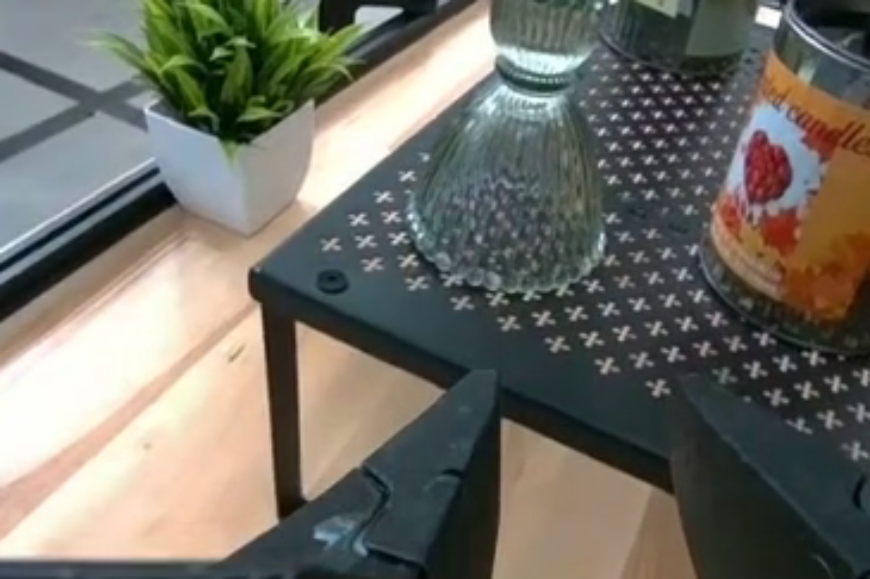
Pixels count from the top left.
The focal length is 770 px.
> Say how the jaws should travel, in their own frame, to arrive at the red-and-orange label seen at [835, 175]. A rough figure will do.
3 inches right, then 0 inches up, then 5 inches forward.
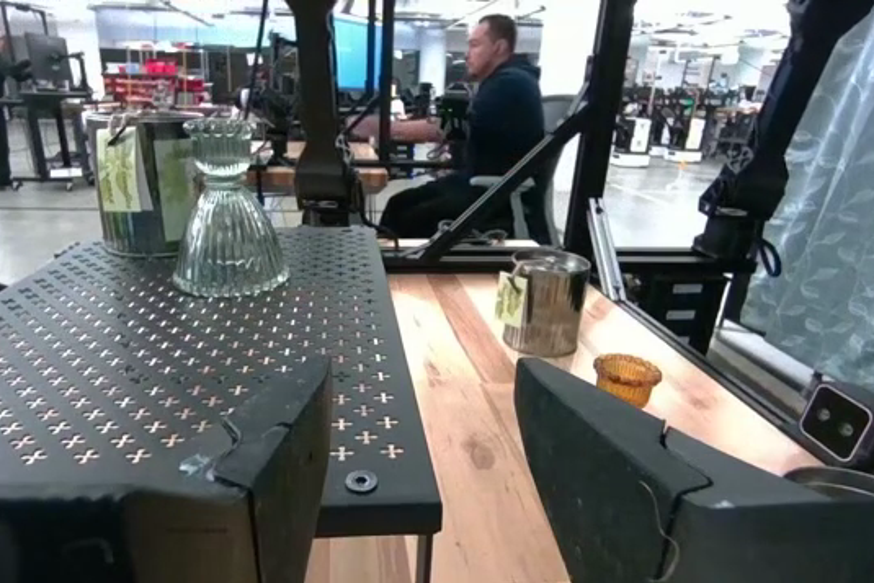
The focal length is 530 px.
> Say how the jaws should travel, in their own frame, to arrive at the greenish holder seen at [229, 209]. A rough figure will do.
4 inches left, then 0 inches up, then 8 inches forward.
